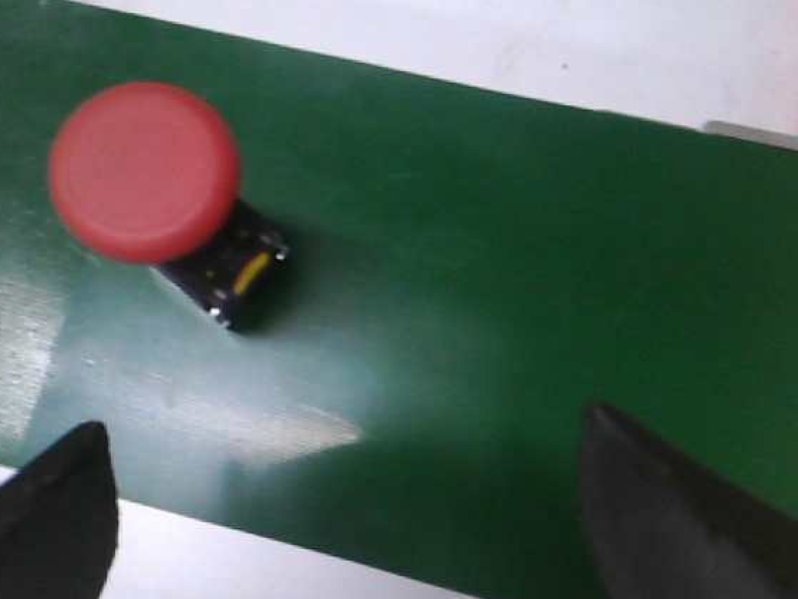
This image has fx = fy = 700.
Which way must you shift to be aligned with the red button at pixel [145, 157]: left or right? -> Left.
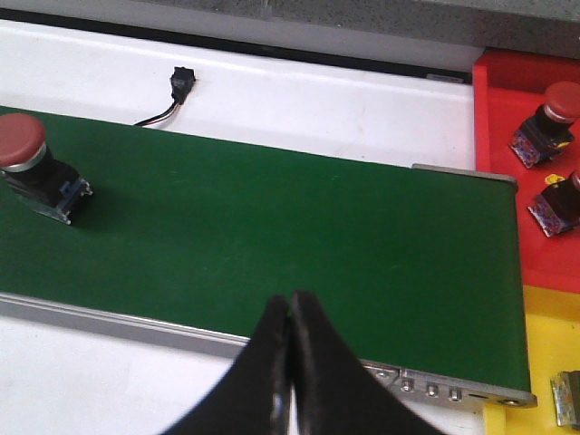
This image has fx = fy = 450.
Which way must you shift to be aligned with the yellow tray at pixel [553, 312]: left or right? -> Right.
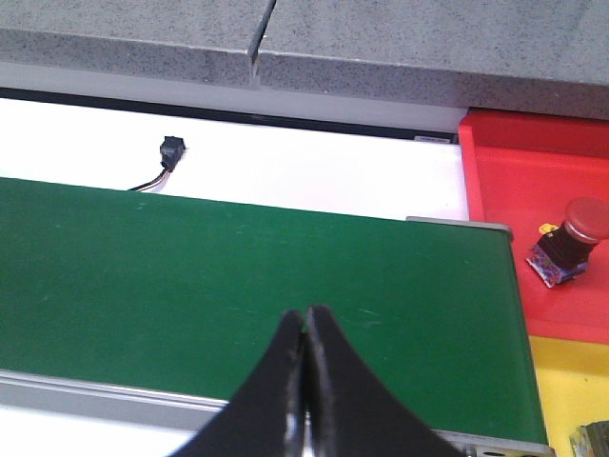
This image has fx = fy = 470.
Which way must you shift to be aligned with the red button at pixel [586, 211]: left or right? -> Right.
